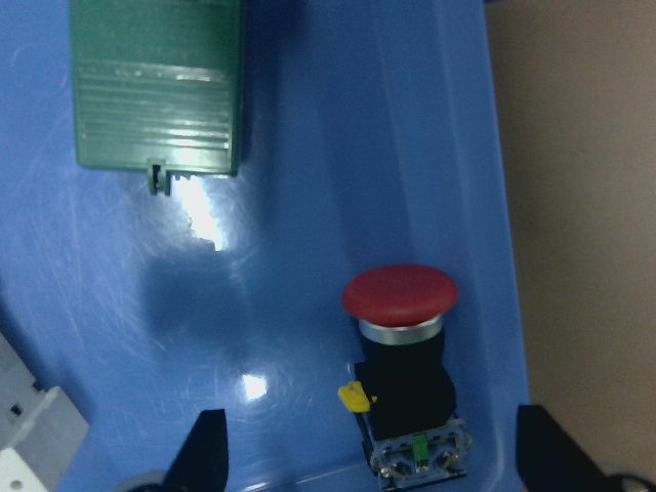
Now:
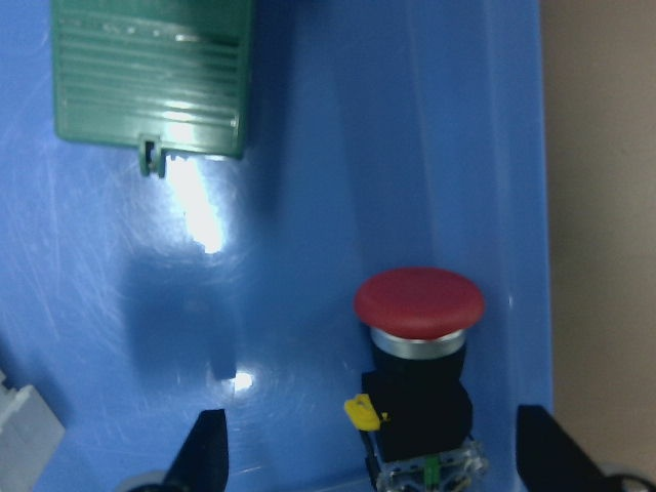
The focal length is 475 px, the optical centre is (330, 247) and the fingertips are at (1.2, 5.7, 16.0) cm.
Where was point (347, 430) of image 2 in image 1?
[345, 417]
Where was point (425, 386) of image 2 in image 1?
[409, 370]
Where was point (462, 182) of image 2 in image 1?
[433, 187]
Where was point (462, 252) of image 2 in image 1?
[437, 249]
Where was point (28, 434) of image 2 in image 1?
[56, 429]
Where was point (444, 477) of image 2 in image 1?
[432, 453]
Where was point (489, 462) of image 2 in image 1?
[473, 439]
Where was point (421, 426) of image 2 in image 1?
[408, 406]
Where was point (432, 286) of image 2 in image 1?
[411, 279]
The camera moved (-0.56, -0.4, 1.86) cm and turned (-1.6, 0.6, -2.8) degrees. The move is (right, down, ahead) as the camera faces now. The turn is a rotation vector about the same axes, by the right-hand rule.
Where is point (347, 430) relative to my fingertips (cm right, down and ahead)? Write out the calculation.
Match in image 1: (345, 417)
Lens distortion: small
With the camera's turn undone = (345, 417) rotated by (1.6, -0.6, 2.8) degrees = (332, 403)
Shift in y = 403 - 430 = -27 px
Pixels from centre = 403 - 247 = 156 px
Depth = (focal length * move down - pixels from centre * move ahead) / shift = (475 * (-0.4) - 156 * 1.86) / (-27) = (-190 - 290.16) / (-27) = -480.16 / (-27) = 17.8 cm
Right of the camera = (x - centre x) * depth / focal length = (347 - 330) * 17.8 / 475 = 0.6 cm
Down from the camera = (y - centre y) * depth / focal length = (430 - 247) * 17.8 / 475 = 6.9 cm
Offset = (right, down, depth) - fingertips = (0.6, 6.9, 17.8) - (1.2, 5.7, 16.0) = (-0.6, 1.2, 1.8) cm
Between the fingers? no
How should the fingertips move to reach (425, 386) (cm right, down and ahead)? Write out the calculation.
Match in image 1: (409, 370)
Lens distortion: small
With the camera's turn undone = (409, 370) rotated by (1.6, -0.6, 2.8) degrees = (398, 359)
Shift in x = 398 - 425 = -27 px
Pixels from centre = 398 - 330 = 68 px
Depth = (focal length * move right - pixels from centre * move ahead) / shift = (475 * (-0.56) - 68 * 1.86) / (-27) = (-266 - 126.48) / (-27) = -392.48 / (-27) = 14.5 cm
Right of the camera = (x - centre x) * depth / focal length = (425 - 330) * 14.5 / 475 = 2.9 cm
Down from the camera = (y - centre y) * depth / focal length = (386 - 247) * 14.5 / 475 = 4.2 cm
Offset = (right, down, depth) - fingertips = (2.9, 4.2, 14.5) - (1.2, 5.7, 16.0) = (1.7, -1.5, -1.5) cm
Between the fingers? maybe
